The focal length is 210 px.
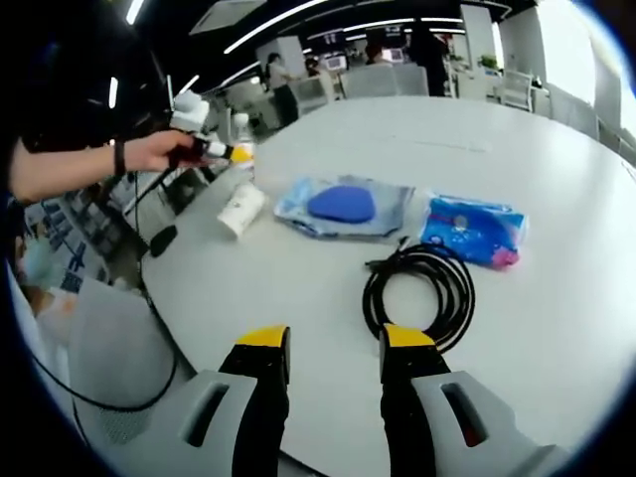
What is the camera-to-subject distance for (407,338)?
8.6 centimetres

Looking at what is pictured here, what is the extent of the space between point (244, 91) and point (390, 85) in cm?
409.2

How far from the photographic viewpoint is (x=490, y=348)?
127 millimetres

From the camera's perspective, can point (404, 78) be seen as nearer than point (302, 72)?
Yes

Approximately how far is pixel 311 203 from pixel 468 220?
0.232 metres

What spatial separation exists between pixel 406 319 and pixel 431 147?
372 millimetres

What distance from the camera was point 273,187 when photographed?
0.432m

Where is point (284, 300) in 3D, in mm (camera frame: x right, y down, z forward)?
(-50, 78, 232)

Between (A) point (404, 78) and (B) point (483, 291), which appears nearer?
(B) point (483, 291)

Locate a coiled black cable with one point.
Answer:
(419, 283)

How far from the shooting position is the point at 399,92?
0.852 metres

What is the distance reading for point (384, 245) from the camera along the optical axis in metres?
0.248

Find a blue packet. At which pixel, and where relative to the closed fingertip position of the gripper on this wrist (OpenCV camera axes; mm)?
[476, 228], offset (170, -62, 82)

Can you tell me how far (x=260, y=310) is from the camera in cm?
22.9

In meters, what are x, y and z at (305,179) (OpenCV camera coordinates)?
(-0.040, -0.097, 0.369)

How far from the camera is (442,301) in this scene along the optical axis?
174mm

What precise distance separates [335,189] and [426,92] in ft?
3.007

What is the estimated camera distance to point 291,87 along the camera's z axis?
2225mm

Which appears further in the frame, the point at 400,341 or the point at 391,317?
the point at 391,317

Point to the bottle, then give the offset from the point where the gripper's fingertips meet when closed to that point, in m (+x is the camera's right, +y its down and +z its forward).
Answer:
[241,134], offset (-0.191, -0.263, 0.254)
